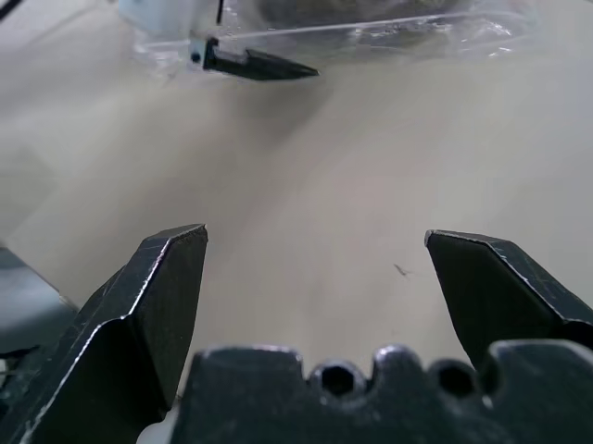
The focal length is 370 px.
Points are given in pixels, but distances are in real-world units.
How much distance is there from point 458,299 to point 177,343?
0.064 metres

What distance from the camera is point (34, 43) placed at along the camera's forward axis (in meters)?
0.276

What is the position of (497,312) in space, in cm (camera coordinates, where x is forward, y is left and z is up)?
(7.1, -4.1, -1.8)

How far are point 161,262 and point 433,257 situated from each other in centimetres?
7.0

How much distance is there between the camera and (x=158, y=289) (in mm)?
66

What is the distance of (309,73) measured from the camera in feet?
0.775

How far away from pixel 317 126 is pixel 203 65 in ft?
0.266

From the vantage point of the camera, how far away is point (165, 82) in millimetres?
247

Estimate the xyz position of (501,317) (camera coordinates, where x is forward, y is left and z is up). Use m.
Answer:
(0.070, -0.041, -0.019)

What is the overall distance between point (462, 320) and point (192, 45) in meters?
0.221

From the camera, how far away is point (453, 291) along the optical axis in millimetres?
88

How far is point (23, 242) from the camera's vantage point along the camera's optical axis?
21.8 cm

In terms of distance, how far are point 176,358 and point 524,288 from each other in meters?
0.066

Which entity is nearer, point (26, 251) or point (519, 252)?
point (519, 252)

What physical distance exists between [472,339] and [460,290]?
0.011 m

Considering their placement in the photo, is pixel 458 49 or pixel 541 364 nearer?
pixel 541 364

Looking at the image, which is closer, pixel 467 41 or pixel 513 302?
pixel 513 302

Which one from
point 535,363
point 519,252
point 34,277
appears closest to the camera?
point 535,363

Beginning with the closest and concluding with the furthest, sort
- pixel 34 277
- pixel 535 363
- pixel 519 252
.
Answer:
1. pixel 535 363
2. pixel 519 252
3. pixel 34 277

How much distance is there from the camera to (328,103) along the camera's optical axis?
23.1 cm

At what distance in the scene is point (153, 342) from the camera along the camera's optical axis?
0.202 ft

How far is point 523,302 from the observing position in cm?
6.5

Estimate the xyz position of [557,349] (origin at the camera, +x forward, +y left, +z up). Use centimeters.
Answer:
(5.2, -3.8, -1.8)
